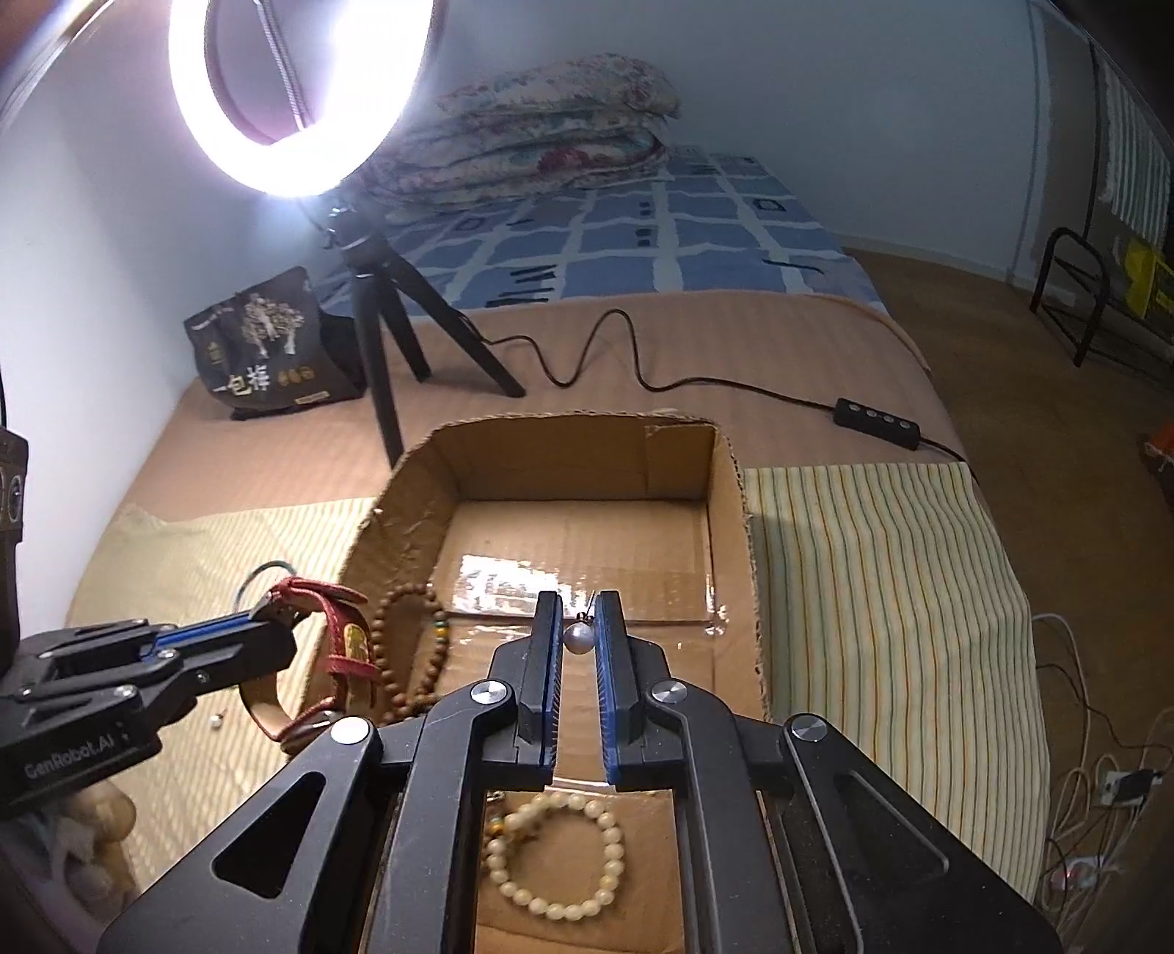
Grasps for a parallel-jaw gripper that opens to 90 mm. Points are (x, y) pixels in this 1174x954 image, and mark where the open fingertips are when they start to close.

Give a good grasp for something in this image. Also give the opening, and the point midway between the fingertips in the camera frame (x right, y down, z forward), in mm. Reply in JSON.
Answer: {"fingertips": [[876, 398], [876, 452]], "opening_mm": 63, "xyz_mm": [214, -46, 270]}

